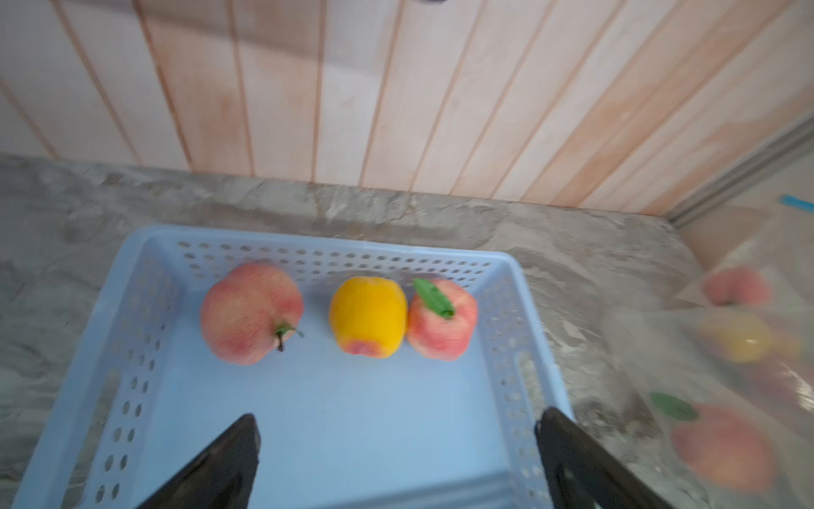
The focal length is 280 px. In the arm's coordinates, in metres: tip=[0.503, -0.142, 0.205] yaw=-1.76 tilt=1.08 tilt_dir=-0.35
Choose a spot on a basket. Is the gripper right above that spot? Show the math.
Basket: pixel (405, 430)
Spot straight below the gripper: (337, 447)
Error right in the image ≈ 0.061 m
Error up in the image ≈ 0.014 m
Image right, in the arm's axes = (cos(yaw), sin(yaw)) = (cos(-1.76), sin(-1.76)) = (-0.188, -0.982)
Image up, in the arm's axes = (-sin(yaw), cos(yaw)) = (0.982, -0.188)
Move = error right × image right + error up × image up = 0.061 × (-0.188, -0.982) + 0.014 × (0.982, -0.188) = (0.002, -0.063) m
Target = tip + move = (0.503, -0.142) + (0.002, -0.063) = (0.505, -0.205) m
Distance to move = √(0.002² + (-0.063)²) = 0.063 m
Lined up (within 0.02 m)? 0.063 ≥ 0.02, so no
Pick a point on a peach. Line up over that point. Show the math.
Peach: pixel (252, 306)
Spot straight below the gripper: (337, 447)
Error right in the image ≈ -0.081 m
Error up in the image ≈ 0.082 m
Image right, in the arm's axes = (cos(yaw), sin(yaw)) = (cos(-1.76), sin(-1.76)) = (-0.188, -0.982)
Image up, in the arm's axes = (-sin(yaw), cos(yaw)) = (0.982, -0.188)
Move = error right × image right + error up × image up = -0.081 × (-0.188, -0.982) + 0.082 × (0.982, -0.188) = (0.096, 0.064) m
Target = tip + move = (0.503, -0.142) + (0.096, 0.064) = (0.599, -0.078) m
Distance to move = √(0.096² + 0.064²) = 0.115 m
Lined up to begin with (within 0.02 m)? 0.115 ≥ 0.02, so no
